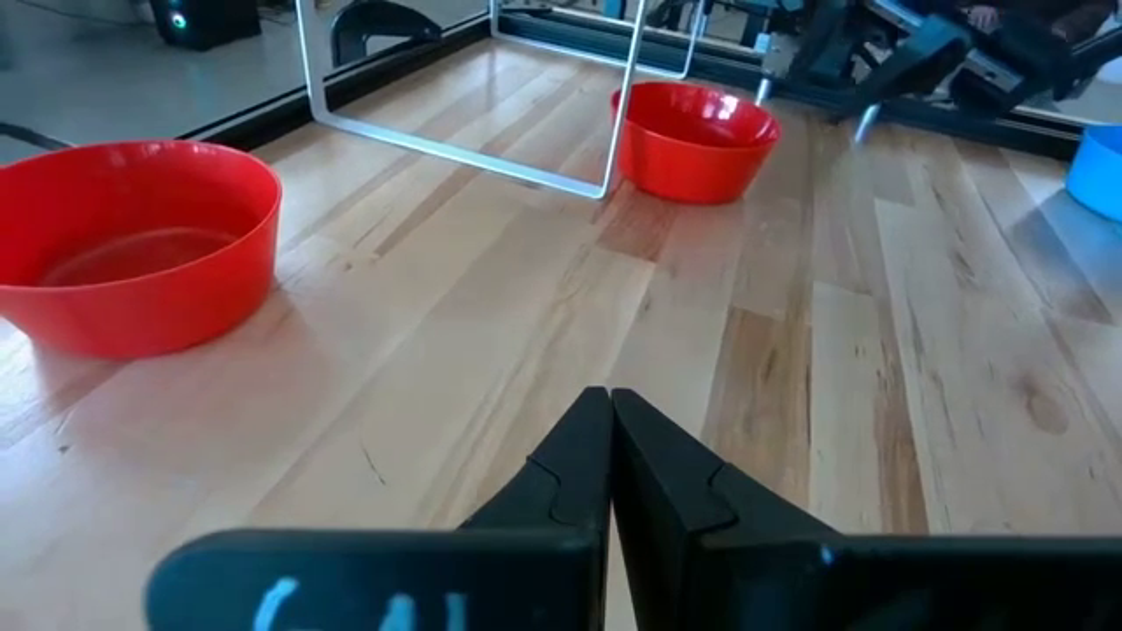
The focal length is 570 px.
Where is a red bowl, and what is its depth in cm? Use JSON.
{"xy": [688, 158], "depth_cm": 34.2}
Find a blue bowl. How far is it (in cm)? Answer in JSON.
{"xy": [1096, 167], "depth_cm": 43.2}
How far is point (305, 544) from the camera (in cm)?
3.4
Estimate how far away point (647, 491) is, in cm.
7.6
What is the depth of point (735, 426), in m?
0.23
